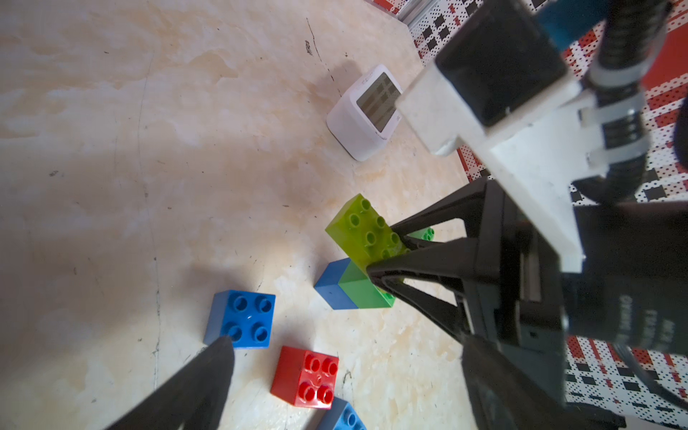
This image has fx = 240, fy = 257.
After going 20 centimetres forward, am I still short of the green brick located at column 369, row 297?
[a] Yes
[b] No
b
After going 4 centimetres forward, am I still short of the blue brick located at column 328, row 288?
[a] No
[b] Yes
b
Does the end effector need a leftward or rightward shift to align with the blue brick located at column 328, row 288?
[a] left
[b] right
a
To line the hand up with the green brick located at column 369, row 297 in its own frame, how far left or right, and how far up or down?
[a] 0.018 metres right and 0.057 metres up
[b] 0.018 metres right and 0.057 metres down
b
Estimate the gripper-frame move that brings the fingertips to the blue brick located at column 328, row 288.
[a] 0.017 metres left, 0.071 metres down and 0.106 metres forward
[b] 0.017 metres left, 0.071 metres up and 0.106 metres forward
a
